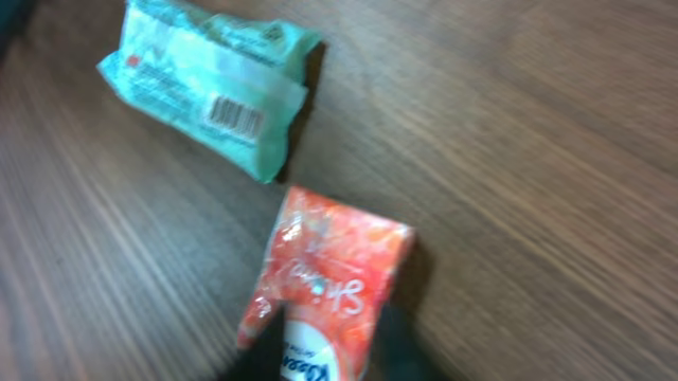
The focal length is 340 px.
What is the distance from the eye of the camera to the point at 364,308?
0.381ft

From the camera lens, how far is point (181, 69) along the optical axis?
16.5cm

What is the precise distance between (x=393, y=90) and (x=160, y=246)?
6.10 inches

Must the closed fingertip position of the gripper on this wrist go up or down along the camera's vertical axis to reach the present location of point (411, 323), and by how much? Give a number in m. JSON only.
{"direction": "down", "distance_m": 0.022}

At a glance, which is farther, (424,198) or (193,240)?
(193,240)

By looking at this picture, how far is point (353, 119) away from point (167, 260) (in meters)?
0.13

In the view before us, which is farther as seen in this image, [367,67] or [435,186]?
[367,67]

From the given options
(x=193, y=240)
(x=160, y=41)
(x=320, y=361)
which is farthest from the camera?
(x=193, y=240)

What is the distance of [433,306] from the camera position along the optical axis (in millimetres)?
144

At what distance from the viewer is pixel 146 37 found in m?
0.17

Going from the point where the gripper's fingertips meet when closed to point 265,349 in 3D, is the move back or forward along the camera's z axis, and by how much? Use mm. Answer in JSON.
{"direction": "back", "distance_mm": 30}

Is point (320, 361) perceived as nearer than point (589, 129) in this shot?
Yes

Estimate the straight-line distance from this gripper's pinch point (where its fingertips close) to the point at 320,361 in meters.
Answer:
0.03

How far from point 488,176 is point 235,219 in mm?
126

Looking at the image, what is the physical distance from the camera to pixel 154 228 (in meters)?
0.20

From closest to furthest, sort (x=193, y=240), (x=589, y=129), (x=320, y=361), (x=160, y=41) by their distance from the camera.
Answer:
(x=320, y=361), (x=589, y=129), (x=160, y=41), (x=193, y=240)

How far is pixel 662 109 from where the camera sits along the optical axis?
13.1 cm

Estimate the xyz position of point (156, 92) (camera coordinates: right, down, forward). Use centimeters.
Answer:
(-8.9, -4.8, 16.9)

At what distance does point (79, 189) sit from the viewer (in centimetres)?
22.7

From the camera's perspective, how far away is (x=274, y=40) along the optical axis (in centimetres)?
16.8

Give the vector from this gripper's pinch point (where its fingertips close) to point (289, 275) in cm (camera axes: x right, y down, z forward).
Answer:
(-1.7, -0.2, 3.5)

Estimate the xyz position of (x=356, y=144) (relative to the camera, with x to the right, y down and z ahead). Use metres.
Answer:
(0.010, -0.022, 0.169)

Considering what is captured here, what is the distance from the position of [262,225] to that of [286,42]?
9.3cm

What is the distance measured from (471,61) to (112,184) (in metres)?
0.22

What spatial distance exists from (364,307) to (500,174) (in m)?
0.08

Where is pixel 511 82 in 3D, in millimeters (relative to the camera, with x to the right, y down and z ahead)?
(77, -47, 151)

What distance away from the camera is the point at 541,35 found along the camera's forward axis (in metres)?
0.15
